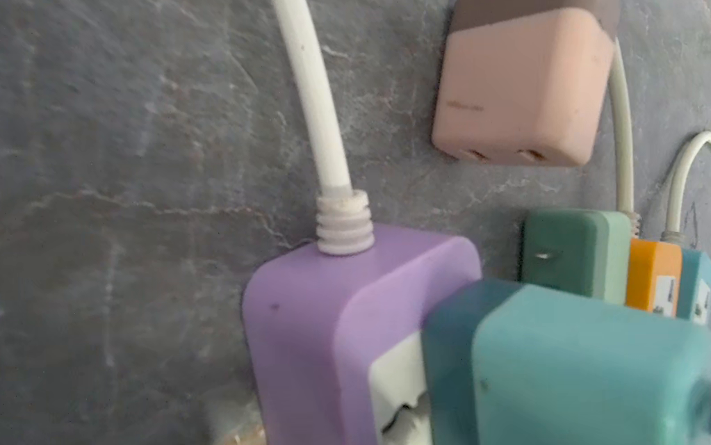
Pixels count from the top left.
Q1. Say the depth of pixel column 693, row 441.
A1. approximately 7.7 centimetres

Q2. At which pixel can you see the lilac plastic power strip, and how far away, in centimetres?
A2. column 296, row 361, 9.4 centimetres

